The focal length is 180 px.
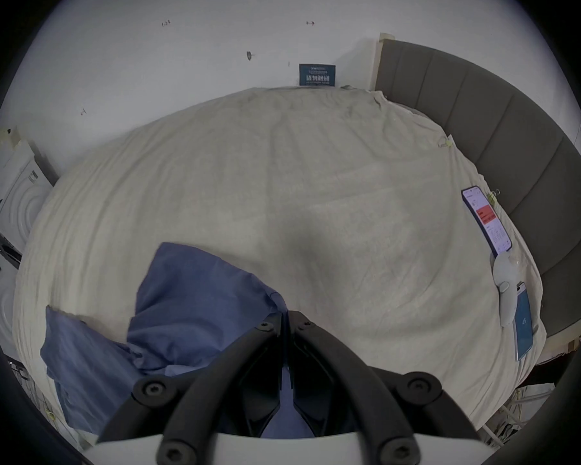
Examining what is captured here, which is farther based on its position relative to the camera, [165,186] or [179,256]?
[165,186]

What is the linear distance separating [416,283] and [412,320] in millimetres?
49

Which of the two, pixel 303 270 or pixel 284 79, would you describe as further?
pixel 284 79

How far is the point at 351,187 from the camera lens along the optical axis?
277 millimetres

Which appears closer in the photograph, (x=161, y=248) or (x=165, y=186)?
(x=161, y=248)

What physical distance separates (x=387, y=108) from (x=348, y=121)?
0.21 m

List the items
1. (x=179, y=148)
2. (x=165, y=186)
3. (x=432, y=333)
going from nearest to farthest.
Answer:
1. (x=432, y=333)
2. (x=165, y=186)
3. (x=179, y=148)

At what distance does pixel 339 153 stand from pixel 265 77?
0.67 meters

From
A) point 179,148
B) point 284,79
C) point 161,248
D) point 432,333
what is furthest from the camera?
point 284,79

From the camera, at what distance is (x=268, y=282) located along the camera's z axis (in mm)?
204

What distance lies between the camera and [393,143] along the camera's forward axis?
34.9cm

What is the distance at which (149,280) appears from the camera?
190mm

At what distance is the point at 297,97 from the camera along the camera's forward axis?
54.6 cm

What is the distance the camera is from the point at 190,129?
1.408 ft

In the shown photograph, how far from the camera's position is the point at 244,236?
23.5 centimetres

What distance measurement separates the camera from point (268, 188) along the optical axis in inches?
10.97

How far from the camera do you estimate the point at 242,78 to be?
2.049 feet

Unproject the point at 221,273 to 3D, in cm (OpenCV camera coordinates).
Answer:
(-7.7, 4.6, 19.3)

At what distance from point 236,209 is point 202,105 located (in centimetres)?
65.4

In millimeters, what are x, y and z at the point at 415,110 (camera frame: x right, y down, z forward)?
(419, -408, 431)

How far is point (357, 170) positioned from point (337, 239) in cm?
14.7

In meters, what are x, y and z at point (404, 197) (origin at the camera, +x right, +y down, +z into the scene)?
(0.189, -0.059, 0.264)

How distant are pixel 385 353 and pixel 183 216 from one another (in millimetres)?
330
